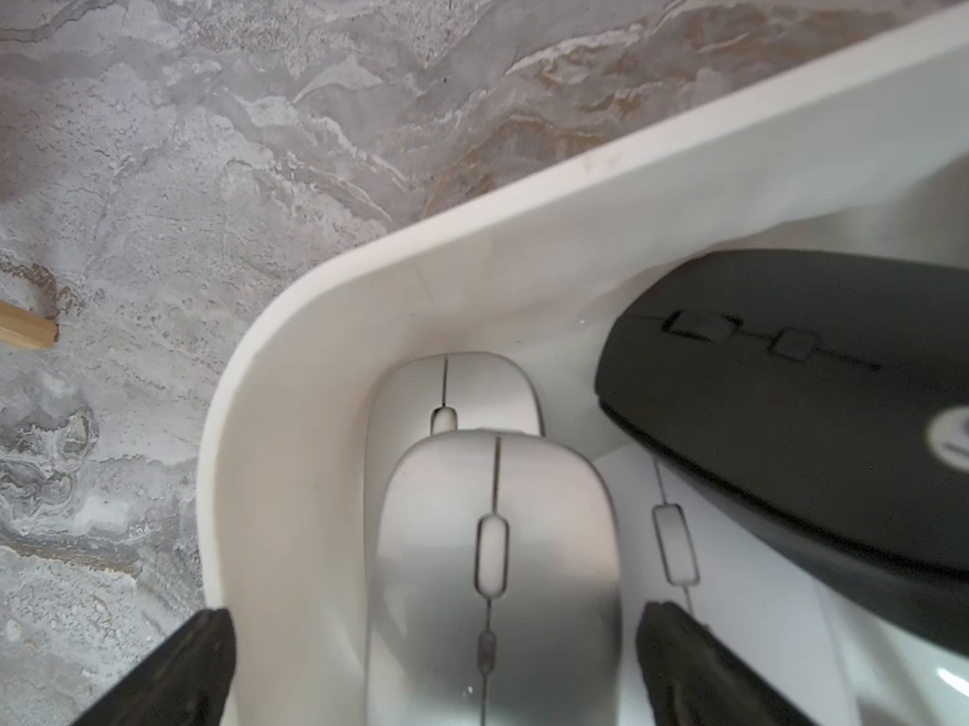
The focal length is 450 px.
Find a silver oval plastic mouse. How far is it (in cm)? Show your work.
Position in the image: (494, 589)
Edges: (369, 594), (619, 594)
Size in the image = 619 - 369 = 250 px
True size ≈ 5.4 cm
Depth = focal length × true size / size in the image = 450 × 5.4 / 250 = 9.7 cm
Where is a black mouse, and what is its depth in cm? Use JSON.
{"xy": [866, 393], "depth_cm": 7.8}
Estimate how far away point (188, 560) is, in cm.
18.2
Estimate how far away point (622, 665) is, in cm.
10.4
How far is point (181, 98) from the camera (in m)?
0.192
